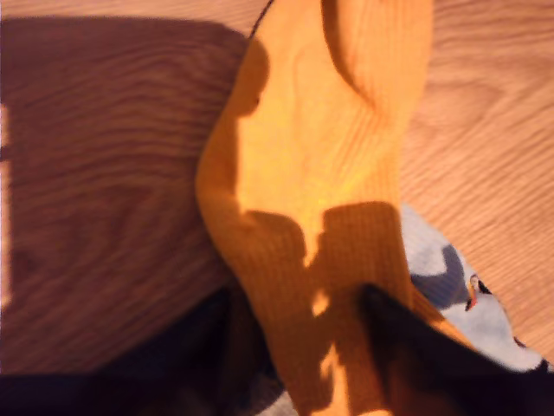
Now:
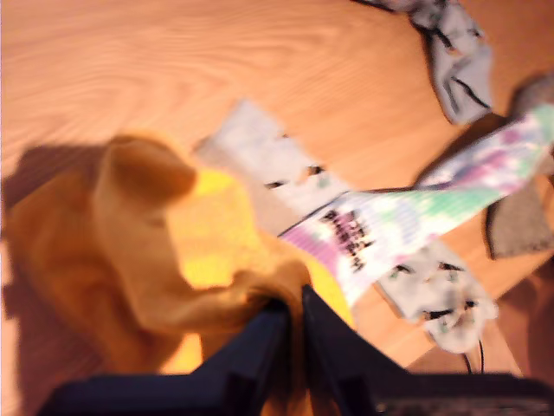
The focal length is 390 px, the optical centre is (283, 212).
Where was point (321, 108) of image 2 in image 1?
[532, 212]
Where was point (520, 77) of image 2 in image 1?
out of view
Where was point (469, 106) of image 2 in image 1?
out of view
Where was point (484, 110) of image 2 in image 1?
out of view
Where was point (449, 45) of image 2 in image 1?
out of view
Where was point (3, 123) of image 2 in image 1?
out of view
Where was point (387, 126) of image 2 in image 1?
out of view
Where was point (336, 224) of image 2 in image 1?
out of view
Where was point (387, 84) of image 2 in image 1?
out of view
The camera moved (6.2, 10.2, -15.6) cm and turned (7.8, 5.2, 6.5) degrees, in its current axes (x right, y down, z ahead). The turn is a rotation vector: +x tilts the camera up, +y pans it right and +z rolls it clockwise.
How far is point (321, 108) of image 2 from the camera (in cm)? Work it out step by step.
Match in image 1: (532, 212)
Lens distortion: small
Without the rotation = (532, 212) rotated by (-7.8, -5.2, -6.5) degrees = (487, 239)
Shift in x = 487 - 321 = 166 px
Pixels from centre = 487 - 283 = 204 px
Depth = (focal length × move right - pixels from centre × move ahead) / shift = (390 × 6.2 - 204 × (-15.6)) / 166 = (2418 - (-3182.4)) / 166 = 5600.4 / 166 = 33.7 cm
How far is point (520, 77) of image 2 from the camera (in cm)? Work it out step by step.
Match in image 1: out of view, so can't triangulate
Depth ≈ 43.7 cm
